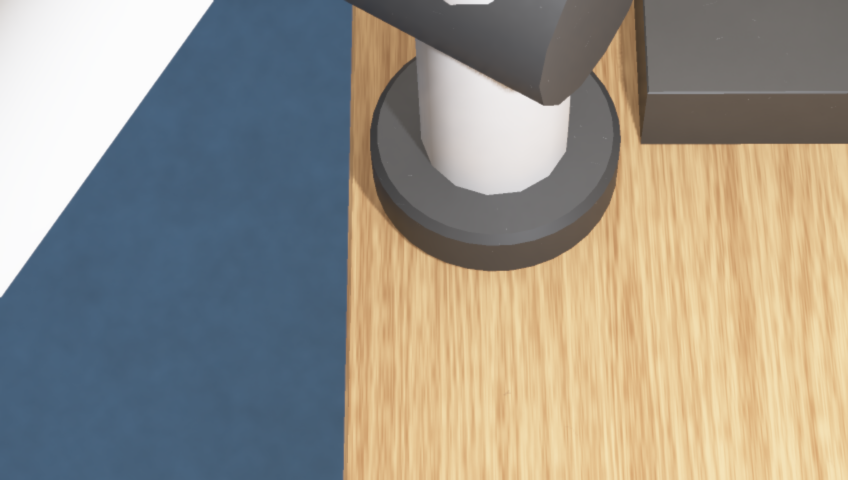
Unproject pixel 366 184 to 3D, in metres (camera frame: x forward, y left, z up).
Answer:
(0.965, 0.029, 0.028)

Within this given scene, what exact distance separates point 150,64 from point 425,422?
425mm

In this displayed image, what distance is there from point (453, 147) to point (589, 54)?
0.327 ft

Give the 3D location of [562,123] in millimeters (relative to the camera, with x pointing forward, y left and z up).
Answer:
(899, -66, 56)

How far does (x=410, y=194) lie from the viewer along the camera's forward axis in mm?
921

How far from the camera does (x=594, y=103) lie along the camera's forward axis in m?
0.943

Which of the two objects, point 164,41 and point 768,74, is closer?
point 164,41

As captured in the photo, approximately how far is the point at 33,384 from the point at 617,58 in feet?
3.500

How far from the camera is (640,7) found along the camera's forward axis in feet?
3.181

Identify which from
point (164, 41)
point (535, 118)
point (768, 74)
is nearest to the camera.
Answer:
point (164, 41)

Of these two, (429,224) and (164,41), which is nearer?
(164,41)

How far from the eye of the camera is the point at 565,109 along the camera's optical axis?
2.923 feet

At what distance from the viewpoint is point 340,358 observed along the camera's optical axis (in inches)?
75.27

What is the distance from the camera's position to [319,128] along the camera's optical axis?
80.48 inches

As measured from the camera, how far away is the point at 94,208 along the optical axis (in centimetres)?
200.5

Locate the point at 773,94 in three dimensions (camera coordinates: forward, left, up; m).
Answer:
(0.927, -0.172, 0.072)

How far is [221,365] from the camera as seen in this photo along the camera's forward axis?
6.274ft

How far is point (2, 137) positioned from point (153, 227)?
152.7cm

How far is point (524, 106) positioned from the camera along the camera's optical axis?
853mm

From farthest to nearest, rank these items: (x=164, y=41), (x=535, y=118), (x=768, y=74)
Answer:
(x=768, y=74) > (x=535, y=118) > (x=164, y=41)

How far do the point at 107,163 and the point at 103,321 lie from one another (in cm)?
19.0

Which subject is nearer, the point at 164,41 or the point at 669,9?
the point at 164,41

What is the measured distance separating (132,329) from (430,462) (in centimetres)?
108.7
